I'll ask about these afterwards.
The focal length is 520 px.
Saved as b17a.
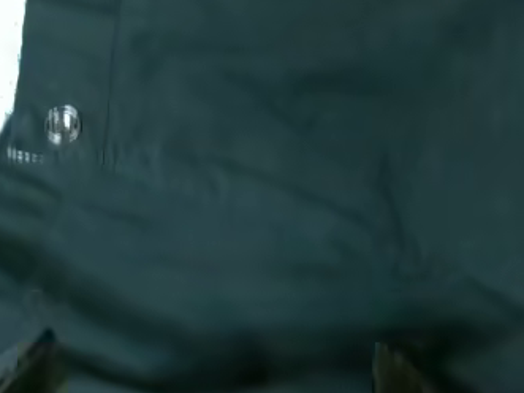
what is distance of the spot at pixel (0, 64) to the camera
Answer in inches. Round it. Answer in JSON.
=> {"answer_in": 8}
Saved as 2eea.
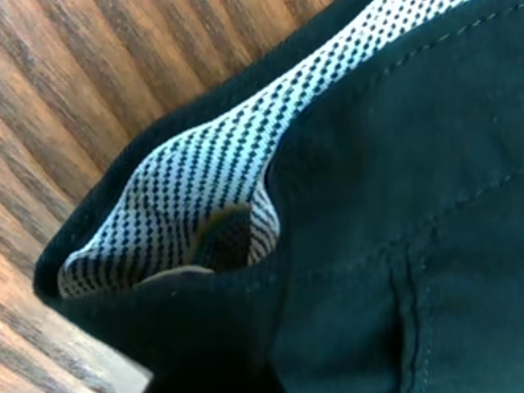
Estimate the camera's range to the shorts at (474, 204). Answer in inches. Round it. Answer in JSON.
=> {"answer_in": 4}
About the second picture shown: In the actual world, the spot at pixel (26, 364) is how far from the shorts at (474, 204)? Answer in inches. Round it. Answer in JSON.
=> {"answer_in": 4}
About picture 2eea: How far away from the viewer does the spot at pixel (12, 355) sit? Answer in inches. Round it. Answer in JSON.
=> {"answer_in": 4}
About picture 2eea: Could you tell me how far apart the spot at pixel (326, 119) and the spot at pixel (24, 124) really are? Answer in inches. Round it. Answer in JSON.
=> {"answer_in": 2}
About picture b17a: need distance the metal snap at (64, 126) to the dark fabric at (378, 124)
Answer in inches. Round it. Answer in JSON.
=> {"answer_in": 6}
